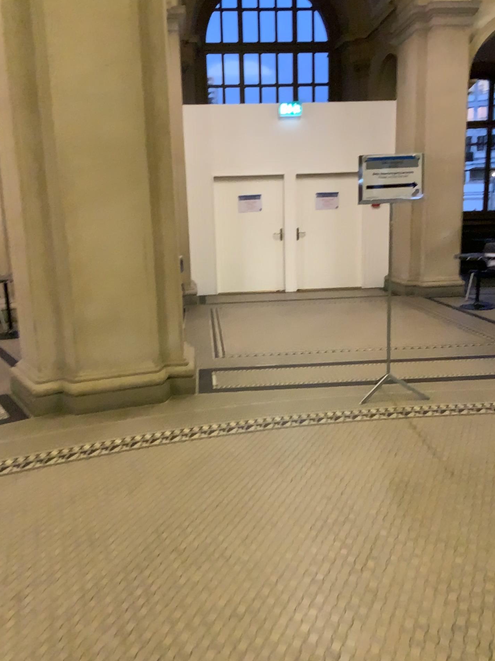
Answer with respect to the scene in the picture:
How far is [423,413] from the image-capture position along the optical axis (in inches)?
150

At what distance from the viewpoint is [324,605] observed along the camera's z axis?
197 centimetres

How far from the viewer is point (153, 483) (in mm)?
2906

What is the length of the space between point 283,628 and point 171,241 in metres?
2.96

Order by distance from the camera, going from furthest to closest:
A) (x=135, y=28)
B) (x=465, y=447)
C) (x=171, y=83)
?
(x=171, y=83), (x=135, y=28), (x=465, y=447)

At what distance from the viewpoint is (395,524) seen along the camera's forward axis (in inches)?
96.8

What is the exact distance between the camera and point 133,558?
2.27m

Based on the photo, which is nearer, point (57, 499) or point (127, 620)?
point (127, 620)

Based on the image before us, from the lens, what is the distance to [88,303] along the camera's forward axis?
12.9ft

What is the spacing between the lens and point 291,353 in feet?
16.3

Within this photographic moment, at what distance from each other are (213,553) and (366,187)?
2647mm

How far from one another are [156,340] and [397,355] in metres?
2.17

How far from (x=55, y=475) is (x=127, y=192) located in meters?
1.97

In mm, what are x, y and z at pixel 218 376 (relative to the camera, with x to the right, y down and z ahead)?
(-243, 388, 4638)

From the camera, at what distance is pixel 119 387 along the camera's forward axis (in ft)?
13.4

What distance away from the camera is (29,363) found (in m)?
4.07

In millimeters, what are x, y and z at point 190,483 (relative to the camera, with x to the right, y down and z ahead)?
(-301, 799, 2896)

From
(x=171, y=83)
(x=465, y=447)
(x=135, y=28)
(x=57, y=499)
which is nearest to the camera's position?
(x=57, y=499)

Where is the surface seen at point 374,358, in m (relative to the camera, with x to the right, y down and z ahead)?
(1.13, 0.25, 4.90)

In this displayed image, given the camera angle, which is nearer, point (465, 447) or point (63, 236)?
point (465, 447)

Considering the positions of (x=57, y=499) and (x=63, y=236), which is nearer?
(x=57, y=499)

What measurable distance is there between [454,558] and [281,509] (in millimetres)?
787

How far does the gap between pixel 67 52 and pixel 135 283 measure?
5.20 feet
